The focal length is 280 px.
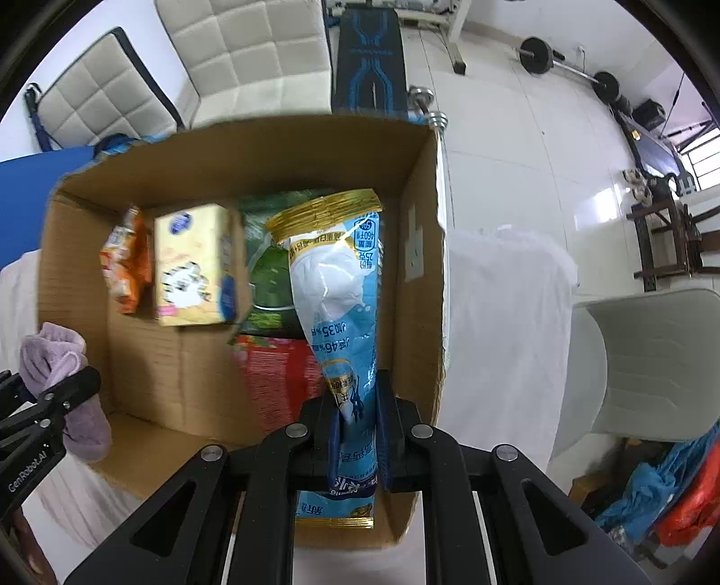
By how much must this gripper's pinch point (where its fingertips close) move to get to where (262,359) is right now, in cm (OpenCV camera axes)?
(-6.6, 0.1, 5.0)

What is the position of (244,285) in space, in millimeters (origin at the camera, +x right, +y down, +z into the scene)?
(-97, -17, 223)

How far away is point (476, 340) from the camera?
231 millimetres

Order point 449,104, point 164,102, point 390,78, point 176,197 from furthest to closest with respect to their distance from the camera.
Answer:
point 449,104
point 390,78
point 164,102
point 176,197

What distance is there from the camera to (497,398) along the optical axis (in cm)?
23.0

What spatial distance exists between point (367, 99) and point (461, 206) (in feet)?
1.798

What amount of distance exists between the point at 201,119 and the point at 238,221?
62.8 centimetres

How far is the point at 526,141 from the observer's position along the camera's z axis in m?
0.974

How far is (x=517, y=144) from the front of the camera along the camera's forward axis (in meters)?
0.971

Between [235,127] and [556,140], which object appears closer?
[235,127]

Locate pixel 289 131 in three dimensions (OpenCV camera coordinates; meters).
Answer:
(-0.039, -0.097, 0.131)

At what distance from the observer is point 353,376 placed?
92 millimetres

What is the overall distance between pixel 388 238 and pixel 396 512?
0.199 meters

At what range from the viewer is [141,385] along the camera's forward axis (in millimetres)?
220

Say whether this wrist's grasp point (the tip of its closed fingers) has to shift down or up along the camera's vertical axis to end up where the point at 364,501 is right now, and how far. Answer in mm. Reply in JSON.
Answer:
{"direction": "down", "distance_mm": 55}

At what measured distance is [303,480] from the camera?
6.2cm

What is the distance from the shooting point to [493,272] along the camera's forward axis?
23.4 cm

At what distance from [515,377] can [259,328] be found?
23.2cm

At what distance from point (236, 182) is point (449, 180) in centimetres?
96.6

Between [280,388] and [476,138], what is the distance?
4.072ft

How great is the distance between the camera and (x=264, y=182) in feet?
0.641

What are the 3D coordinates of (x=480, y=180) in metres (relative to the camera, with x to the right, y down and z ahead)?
(0.491, -0.498, 0.959)

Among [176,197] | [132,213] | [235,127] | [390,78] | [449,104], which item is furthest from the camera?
[449,104]

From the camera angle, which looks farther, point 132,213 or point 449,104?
point 449,104

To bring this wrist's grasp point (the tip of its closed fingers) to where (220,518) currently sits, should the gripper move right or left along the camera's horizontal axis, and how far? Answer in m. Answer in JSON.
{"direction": "left", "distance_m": 0.035}

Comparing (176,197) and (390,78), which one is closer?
(176,197)

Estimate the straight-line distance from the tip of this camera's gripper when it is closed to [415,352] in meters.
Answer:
0.046
